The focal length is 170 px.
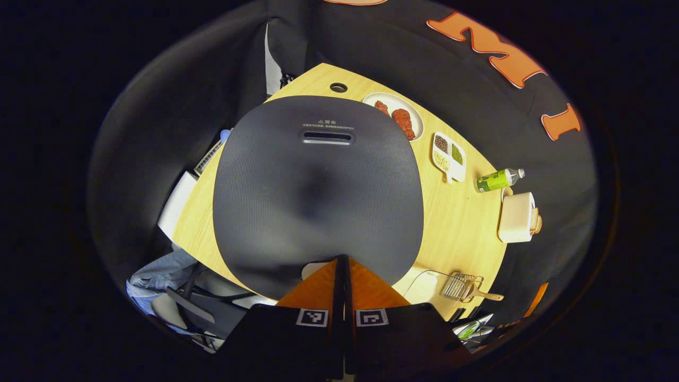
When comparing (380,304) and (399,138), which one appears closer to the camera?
(380,304)

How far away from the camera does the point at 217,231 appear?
0.373ft

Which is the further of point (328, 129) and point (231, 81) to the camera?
point (231, 81)

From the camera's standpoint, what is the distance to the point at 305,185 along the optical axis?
134 mm

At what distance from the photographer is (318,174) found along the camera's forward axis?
138 mm

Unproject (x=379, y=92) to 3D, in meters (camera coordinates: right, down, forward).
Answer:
(0.126, -0.370, 0.451)

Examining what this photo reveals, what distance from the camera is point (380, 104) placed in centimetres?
42.1

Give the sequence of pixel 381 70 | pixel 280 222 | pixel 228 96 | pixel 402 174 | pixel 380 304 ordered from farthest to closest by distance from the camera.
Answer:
pixel 228 96
pixel 381 70
pixel 402 174
pixel 280 222
pixel 380 304

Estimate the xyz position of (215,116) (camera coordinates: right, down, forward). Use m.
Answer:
(-0.677, -0.463, 0.642)

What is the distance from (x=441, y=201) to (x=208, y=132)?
3.647 ft

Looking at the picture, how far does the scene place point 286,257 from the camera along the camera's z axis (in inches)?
4.90

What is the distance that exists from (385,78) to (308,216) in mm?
622

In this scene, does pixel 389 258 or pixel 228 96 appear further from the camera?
pixel 228 96

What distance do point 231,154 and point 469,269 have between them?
0.754 metres

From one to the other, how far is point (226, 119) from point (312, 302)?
1.113 metres

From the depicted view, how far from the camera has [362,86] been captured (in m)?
0.439

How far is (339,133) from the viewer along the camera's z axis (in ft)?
0.476

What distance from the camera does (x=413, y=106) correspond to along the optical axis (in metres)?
0.470

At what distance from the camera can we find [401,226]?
0.146 metres

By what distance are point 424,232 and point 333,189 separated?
0.325 metres

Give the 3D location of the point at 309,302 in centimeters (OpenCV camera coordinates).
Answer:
(-1.7, 6.8, 7.3)

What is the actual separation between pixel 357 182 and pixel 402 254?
89 millimetres

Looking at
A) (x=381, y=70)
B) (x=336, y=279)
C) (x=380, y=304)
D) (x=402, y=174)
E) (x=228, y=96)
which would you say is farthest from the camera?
(x=228, y=96)
